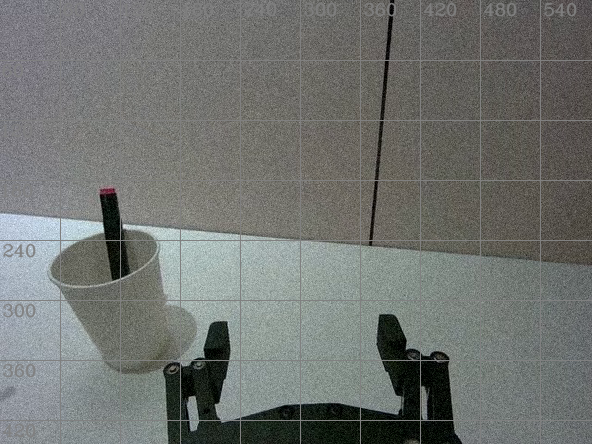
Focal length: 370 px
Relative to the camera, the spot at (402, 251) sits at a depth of 51cm.
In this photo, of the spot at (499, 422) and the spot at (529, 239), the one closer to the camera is the spot at (499, 422).
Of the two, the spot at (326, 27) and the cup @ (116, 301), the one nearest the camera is the cup @ (116, 301).
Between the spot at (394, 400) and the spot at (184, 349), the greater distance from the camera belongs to the spot at (184, 349).
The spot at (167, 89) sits 47cm from the camera.
